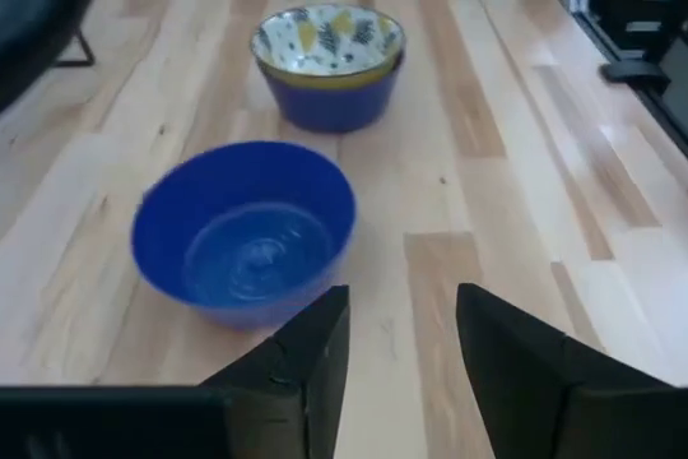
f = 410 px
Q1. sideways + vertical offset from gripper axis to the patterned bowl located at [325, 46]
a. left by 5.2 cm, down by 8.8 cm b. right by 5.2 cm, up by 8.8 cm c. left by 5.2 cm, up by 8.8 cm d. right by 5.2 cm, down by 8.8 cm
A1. c

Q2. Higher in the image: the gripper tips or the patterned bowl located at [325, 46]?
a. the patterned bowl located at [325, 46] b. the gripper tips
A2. a

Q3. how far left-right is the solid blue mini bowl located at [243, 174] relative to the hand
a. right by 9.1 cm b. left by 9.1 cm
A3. b

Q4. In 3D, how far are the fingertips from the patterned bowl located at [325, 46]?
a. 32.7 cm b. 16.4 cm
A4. a

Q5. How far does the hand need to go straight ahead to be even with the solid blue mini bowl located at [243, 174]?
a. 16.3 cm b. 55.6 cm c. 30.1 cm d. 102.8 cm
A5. a

